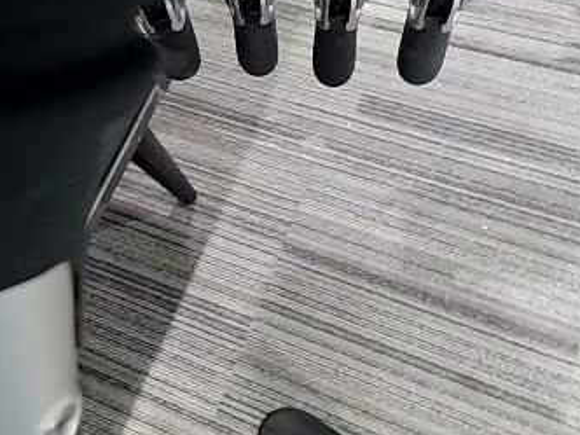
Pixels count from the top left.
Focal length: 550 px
What's nearer the camera in this picture, the spot at pixel (112, 35) or the spot at pixel (559, 278)?
spot at pixel (112, 35)

distance the spot at pixel (341, 390) and the spot at pixel (428, 339)
Answer in cm. Roughly is fine. Leave out the unit.
10

Depth reading at the spot at pixel (222, 318), in cm? Roughly is fine. Leave out the unit.
61

In this picture, how far from the camera is the spot at pixel (341, 390), in cm? Roughly is fine. Leave out the unit.
57

Need depth of the spot at pixel (428, 339) from the camera. Answer in cm. Roughly is fine. Leave out the unit.
58

Need depth of the spot at pixel (345, 186) from the camera. Answer in cm. Roughly is fine. Leave out the unit.
64

What distance is the spot at pixel (311, 379) from the camera at, in cm? Roughly is fine. Leave out the unit.
58

